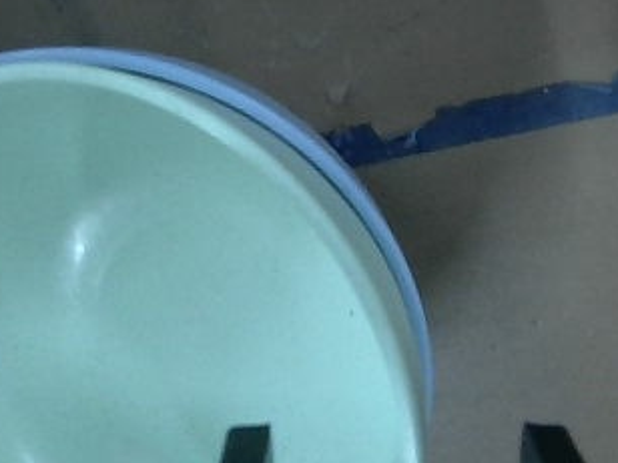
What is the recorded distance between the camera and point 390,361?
169mm

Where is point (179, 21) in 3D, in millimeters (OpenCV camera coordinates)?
(-31, -50, 218)

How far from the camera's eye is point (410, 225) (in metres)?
0.231

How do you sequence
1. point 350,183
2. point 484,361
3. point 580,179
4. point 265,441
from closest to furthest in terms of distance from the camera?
point 265,441, point 350,183, point 580,179, point 484,361

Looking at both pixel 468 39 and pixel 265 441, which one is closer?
pixel 265 441

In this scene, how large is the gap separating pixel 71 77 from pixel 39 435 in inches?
4.40

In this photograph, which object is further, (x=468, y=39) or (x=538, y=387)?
(x=538, y=387)

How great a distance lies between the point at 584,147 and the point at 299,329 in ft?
0.264

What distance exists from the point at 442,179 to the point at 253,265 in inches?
1.97

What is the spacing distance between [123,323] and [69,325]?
0.013 metres

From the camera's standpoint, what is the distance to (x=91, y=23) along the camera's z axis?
221 millimetres

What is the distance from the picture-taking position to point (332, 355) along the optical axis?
0.222 meters

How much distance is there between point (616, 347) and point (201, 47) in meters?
0.128

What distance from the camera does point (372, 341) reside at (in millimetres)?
214

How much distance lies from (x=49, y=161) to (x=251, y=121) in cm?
5.8

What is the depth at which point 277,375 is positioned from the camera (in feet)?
0.754

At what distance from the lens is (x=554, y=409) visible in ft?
0.808

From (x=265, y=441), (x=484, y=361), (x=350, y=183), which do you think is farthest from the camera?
(x=484, y=361)

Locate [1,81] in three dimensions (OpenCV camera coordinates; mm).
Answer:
(-56, -28, 169)

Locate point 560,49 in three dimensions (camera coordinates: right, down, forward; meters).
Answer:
(0.058, -0.042, 0.210)

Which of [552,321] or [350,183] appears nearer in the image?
[350,183]

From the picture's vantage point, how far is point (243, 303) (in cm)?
22.7

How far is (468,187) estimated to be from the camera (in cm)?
22.5
